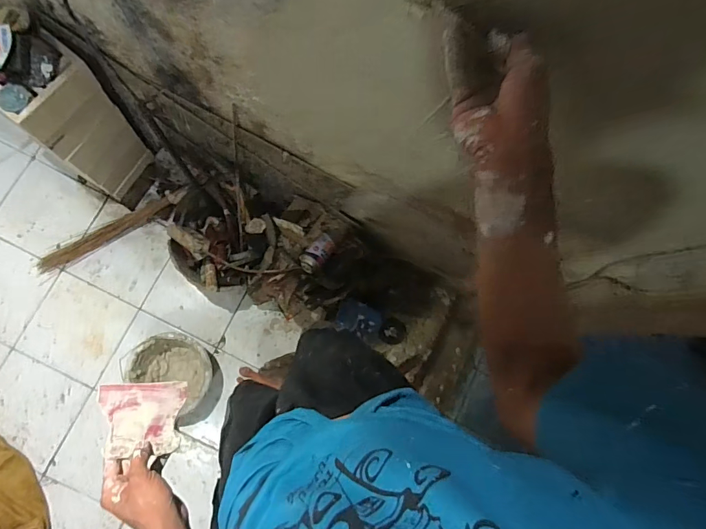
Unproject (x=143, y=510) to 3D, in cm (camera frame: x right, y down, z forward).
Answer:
(-25.7, 30.1, 46.5)

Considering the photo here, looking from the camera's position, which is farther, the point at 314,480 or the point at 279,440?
the point at 279,440

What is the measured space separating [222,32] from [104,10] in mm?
286

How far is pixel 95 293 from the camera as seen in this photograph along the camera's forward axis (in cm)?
131.1

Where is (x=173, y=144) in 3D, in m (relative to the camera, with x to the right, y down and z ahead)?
(-0.506, -0.338, 1.082)

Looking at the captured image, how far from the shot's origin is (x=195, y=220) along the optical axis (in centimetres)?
131.3

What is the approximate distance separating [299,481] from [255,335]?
1022 mm

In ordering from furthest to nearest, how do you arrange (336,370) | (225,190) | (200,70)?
1. (225,190)
2. (200,70)
3. (336,370)

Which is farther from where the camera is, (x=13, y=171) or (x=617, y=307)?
(x=13, y=171)

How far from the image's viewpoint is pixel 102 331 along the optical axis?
1.294 metres

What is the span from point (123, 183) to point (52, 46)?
0.541m

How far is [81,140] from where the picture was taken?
0.978 m

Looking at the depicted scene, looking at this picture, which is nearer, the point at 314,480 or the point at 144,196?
the point at 314,480

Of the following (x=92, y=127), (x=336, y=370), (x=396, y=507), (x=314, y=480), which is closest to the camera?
(x=396, y=507)

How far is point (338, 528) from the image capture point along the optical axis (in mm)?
321

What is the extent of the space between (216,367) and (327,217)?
65.6cm

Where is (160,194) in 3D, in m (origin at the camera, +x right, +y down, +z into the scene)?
(-0.682, -0.248, 1.352)

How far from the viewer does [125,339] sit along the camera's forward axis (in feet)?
4.280

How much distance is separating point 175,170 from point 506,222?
118.9cm

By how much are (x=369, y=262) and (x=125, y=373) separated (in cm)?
83.3

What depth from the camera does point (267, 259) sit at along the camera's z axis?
4.011 ft

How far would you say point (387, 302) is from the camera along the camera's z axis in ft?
4.718

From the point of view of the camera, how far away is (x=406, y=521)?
28.7cm
